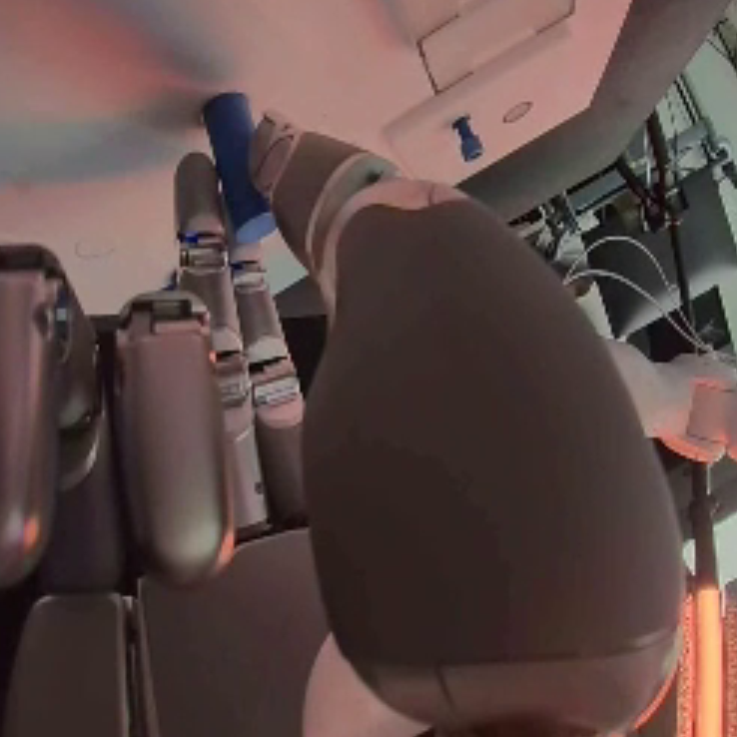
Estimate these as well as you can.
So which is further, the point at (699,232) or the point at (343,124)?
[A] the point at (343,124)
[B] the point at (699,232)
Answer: [B] the point at (699,232)
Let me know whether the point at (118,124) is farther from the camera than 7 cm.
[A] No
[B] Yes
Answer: [B] Yes
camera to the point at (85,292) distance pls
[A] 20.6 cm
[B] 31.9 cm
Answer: [A] 20.6 cm
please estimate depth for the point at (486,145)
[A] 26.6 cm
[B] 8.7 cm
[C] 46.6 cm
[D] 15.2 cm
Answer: [A] 26.6 cm
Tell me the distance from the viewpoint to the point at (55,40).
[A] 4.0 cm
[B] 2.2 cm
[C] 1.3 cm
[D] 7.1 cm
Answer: [D] 7.1 cm
